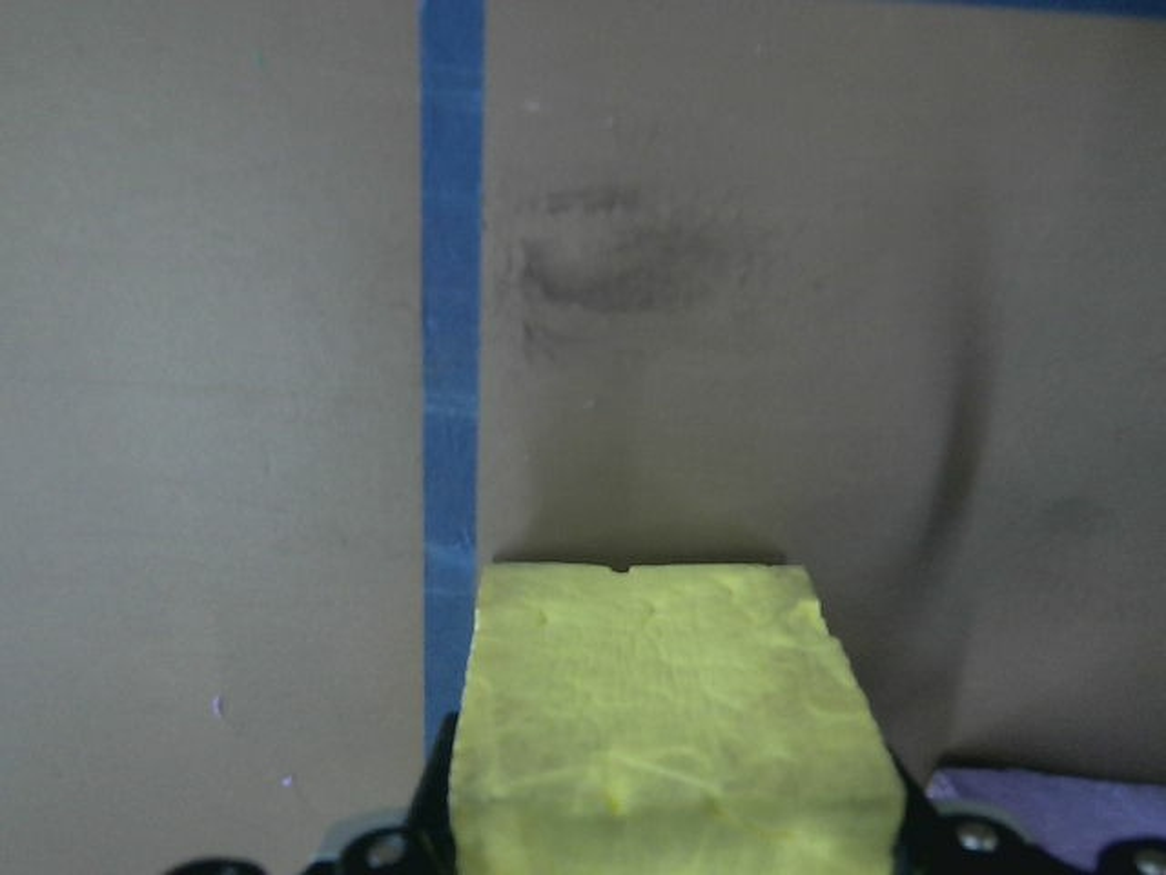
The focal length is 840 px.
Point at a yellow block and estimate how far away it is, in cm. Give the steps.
Position in the image: (665, 719)
Endpoints: (461, 720), (871, 720)
Size in the image = 871 - 461 = 410 px
True size ≈ 6.1 cm
Distance = focal length × true size / size in the image = 840 × 6.1 / 410 = 12.5 cm
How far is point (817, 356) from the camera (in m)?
0.150
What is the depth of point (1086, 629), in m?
0.171
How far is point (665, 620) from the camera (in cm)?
14.6
